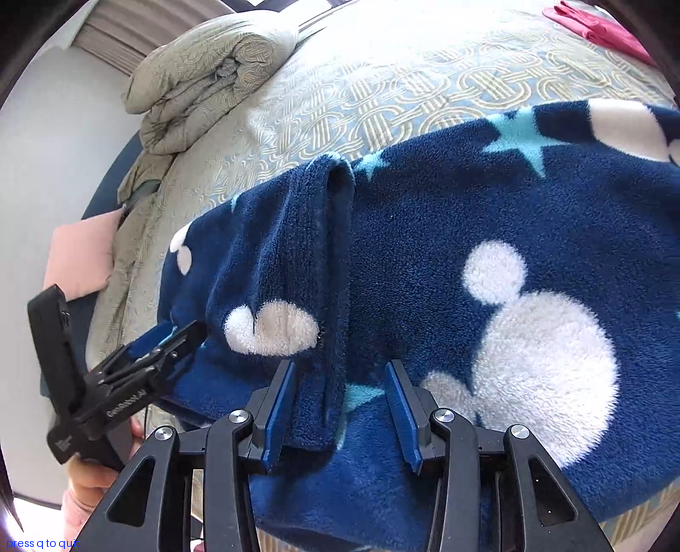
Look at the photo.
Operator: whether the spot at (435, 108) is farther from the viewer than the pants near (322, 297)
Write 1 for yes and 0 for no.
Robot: 1
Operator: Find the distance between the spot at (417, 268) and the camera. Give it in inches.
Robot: 4.9 inches
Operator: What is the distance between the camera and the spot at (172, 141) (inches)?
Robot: 28.5 inches
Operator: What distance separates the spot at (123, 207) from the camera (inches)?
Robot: 33.3 inches
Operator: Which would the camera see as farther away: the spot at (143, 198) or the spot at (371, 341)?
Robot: The spot at (143, 198)
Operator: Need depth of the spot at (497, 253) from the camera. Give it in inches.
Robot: 4.1 inches
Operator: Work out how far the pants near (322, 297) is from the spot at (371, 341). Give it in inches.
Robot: 1.3 inches
